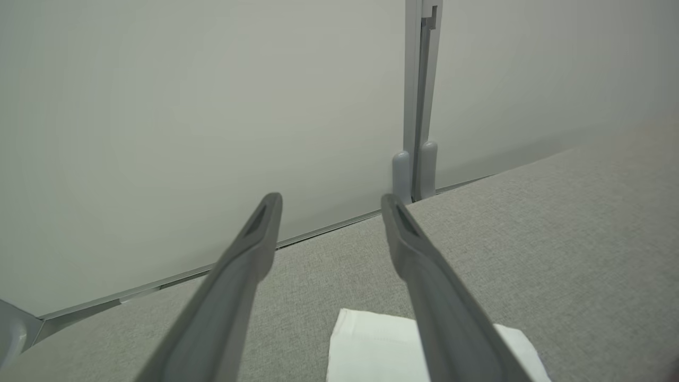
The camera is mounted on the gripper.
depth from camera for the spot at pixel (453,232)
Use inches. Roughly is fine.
Somewhere near 10 in.

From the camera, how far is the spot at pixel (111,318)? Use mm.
Roughly 267 mm.

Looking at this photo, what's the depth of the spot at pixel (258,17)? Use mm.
351 mm.

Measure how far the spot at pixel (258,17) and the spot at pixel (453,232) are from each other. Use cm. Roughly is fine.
It's about 37 cm.

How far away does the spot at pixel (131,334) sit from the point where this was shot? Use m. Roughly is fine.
About 0.24 m from the camera.

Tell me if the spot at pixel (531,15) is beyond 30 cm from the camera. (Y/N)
Y.

